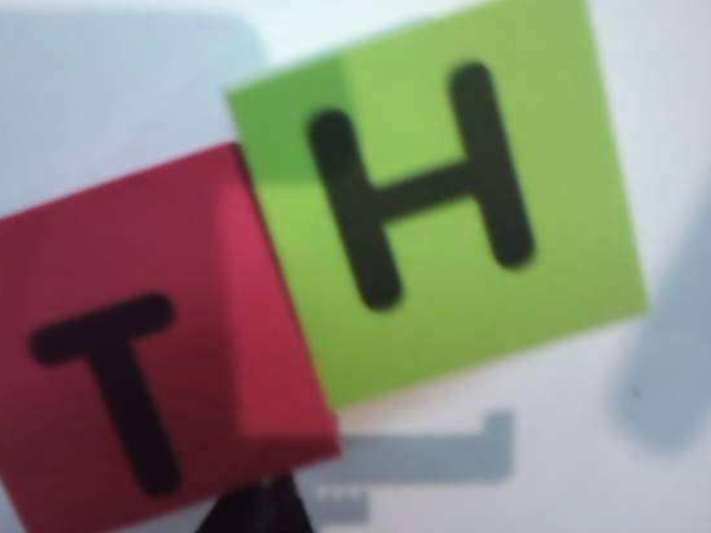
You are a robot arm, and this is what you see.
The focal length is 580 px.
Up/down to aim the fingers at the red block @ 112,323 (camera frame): up
